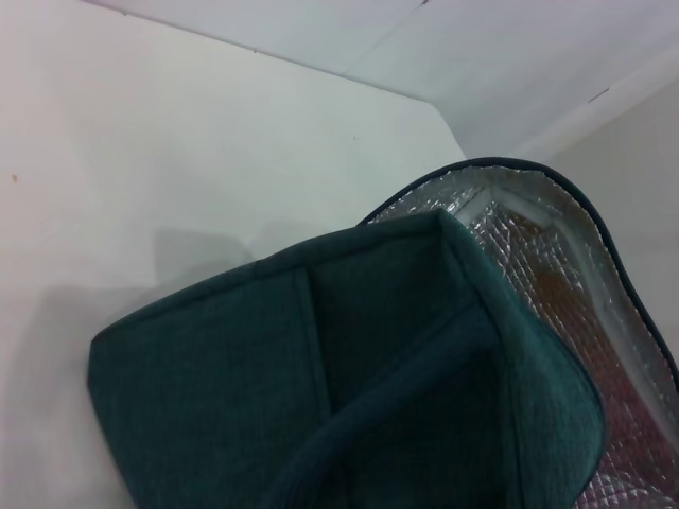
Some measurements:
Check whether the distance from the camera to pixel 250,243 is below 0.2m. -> nope
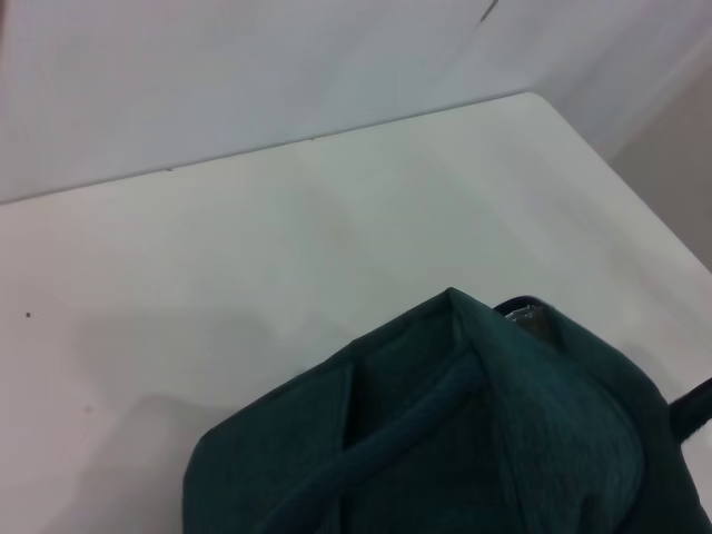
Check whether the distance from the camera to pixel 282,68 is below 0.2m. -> nope
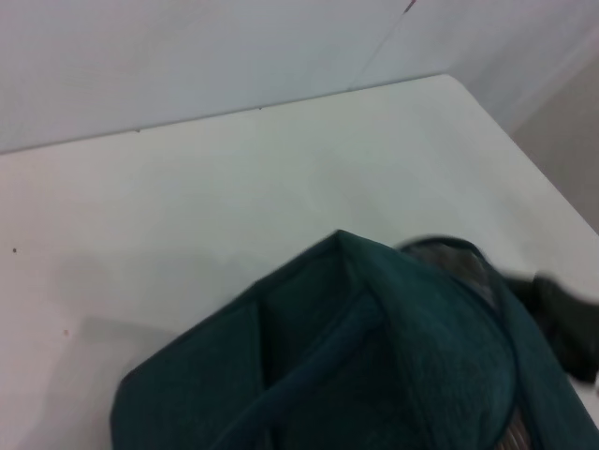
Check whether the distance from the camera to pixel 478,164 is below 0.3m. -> nope
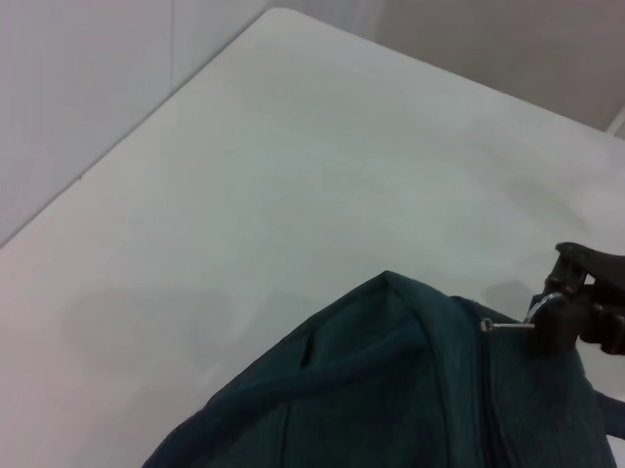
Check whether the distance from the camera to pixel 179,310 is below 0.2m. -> nope
